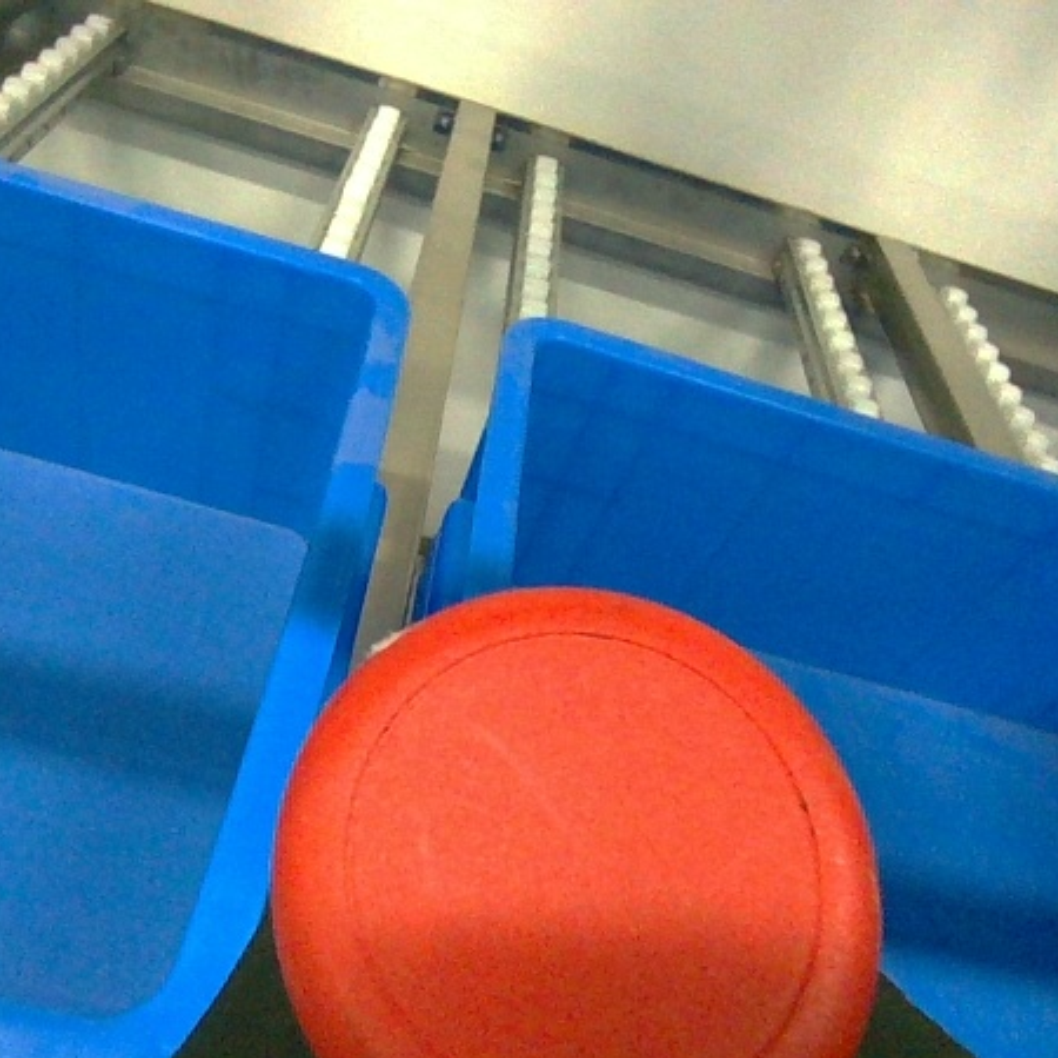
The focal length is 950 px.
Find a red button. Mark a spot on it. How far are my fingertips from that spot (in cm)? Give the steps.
Where the fingertips would meet: pixel (505, 793), depth: about 10.0 cm
Red button: pixel (577, 875), depth: about 6.2 cm
Ahead = object depth - fingertip depth = 6.2 - 10.0 = -3.8 cm
Right of the fingertips: about 0.2 cm
Down from the fingertips: about -0.3 cm
Distance = sqrt(ahead^2 + right^2 + down^2) = sqrt((-3.8)^2 + 0.2^2 + (-0.3)^2) = 3.8 cm
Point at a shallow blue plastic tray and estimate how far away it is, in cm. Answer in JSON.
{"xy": [953, 600], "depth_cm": 48.6}
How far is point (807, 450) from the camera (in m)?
0.43
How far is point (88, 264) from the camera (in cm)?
40.3
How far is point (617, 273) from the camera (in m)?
1.02
